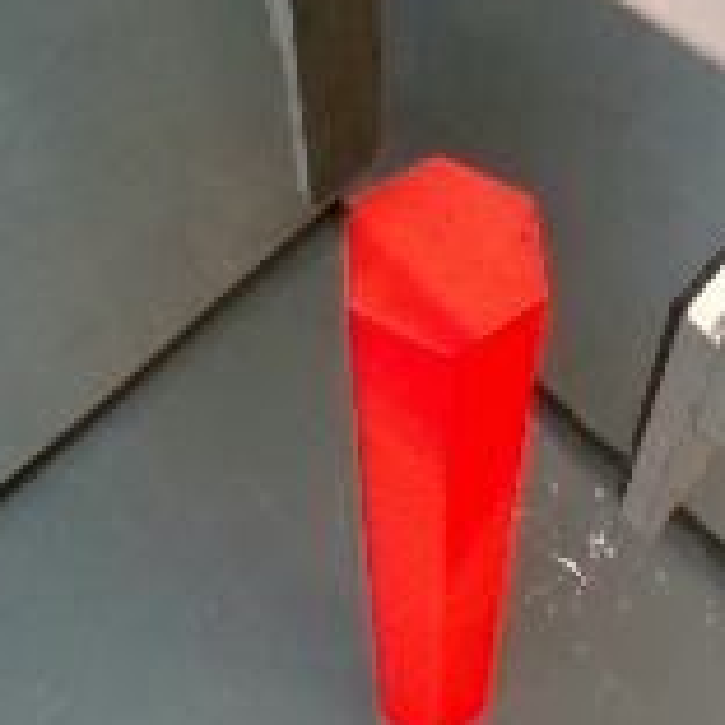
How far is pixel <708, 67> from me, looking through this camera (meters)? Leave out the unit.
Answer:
0.272
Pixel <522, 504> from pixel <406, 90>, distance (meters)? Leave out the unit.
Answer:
0.159
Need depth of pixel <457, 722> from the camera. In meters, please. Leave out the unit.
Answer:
0.233
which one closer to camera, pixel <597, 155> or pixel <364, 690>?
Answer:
pixel <364, 690>
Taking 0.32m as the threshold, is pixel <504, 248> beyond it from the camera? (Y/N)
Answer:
N
